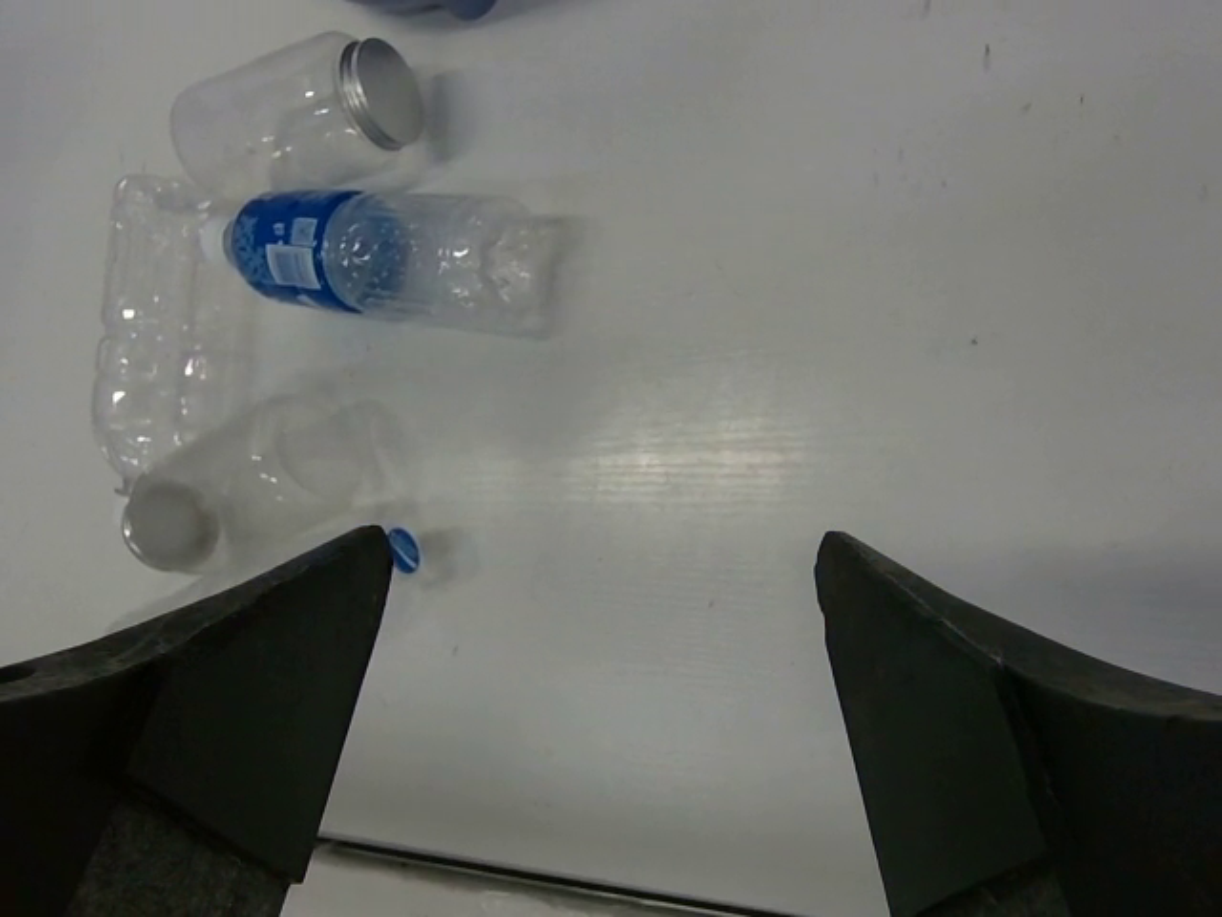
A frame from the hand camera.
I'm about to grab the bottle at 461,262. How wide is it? The bottle at 461,262: about 68 millimetres.
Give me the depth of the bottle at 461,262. Somewhere near 399 millimetres.
